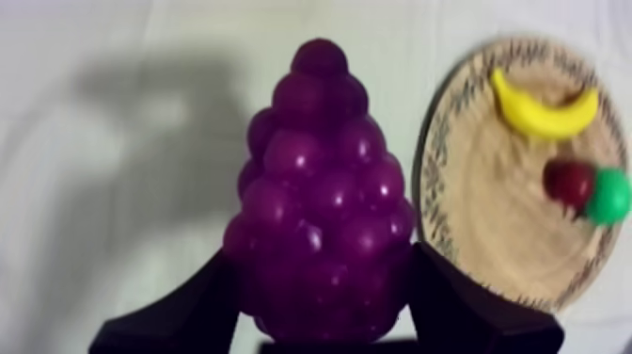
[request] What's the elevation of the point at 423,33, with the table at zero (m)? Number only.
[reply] 0.000
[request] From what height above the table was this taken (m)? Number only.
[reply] 0.330
